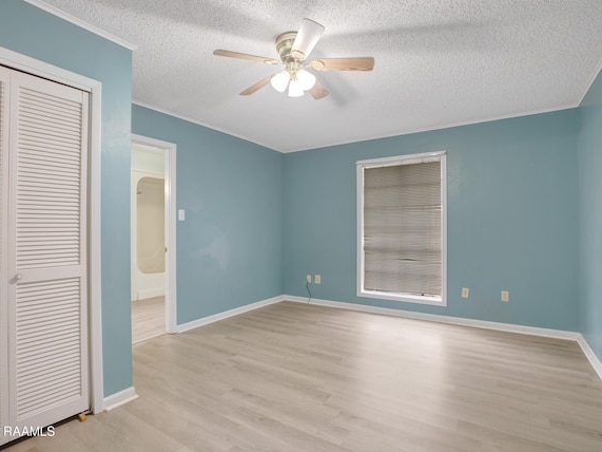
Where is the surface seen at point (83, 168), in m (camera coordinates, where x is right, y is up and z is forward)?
(-1.38, 0.36, 1.97)

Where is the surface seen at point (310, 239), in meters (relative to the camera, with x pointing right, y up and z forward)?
(0.15, -0.21, 5.06)

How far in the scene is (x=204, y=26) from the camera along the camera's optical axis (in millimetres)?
2012

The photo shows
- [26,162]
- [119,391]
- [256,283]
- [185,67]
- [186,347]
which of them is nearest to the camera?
[26,162]

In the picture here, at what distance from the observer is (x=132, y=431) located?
1840 millimetres

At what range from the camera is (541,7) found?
1836 mm

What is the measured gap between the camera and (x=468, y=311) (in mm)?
3845

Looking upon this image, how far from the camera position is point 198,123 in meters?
3.86

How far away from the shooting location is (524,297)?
356cm

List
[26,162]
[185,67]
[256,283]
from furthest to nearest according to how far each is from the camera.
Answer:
[256,283]
[185,67]
[26,162]

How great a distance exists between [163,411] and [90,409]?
0.46 metres

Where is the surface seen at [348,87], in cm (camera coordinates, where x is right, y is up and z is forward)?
(43, 127, 286)

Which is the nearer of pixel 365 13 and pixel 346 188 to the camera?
pixel 365 13

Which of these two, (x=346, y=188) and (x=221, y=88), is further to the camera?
(x=346, y=188)

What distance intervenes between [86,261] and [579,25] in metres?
3.47

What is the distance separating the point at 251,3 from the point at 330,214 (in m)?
3.37

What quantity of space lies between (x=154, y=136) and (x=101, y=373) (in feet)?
7.84

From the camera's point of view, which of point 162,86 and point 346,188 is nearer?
point 162,86

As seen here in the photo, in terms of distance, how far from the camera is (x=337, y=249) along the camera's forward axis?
15.8 ft

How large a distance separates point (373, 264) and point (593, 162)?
2603mm

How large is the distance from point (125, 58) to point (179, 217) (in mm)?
1806

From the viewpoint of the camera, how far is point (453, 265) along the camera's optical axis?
13.0 ft

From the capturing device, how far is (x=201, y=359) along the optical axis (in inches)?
112
